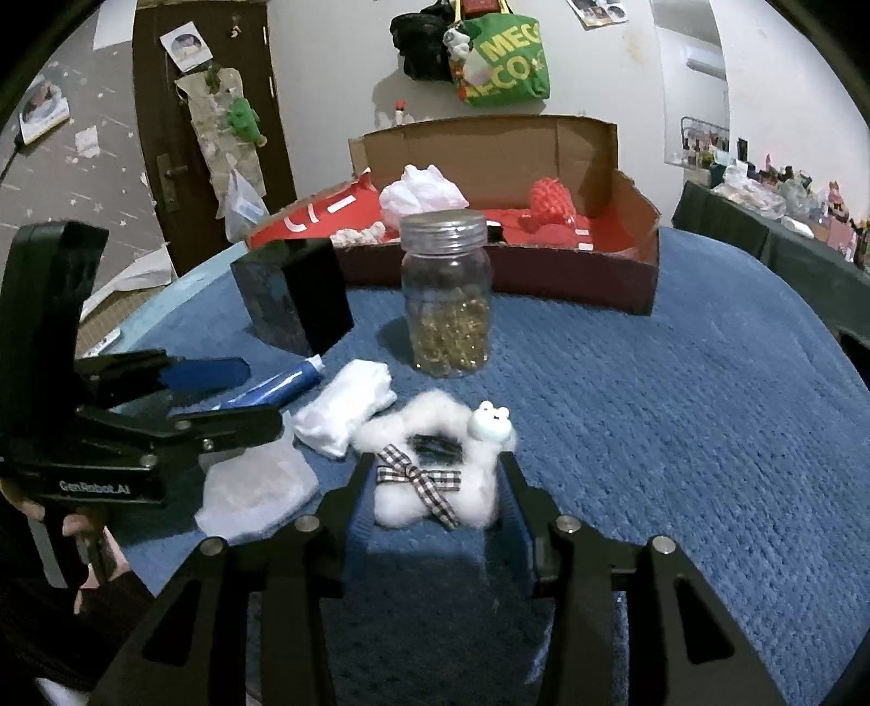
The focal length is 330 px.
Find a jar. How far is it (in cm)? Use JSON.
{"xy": [445, 265], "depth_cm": 13.5}
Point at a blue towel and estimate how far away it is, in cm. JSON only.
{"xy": [714, 420], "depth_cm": 11.9}
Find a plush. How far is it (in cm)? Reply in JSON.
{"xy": [433, 413], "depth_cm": 12.6}
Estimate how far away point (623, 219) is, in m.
0.256
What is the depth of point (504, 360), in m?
0.172
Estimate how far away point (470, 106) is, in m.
0.899
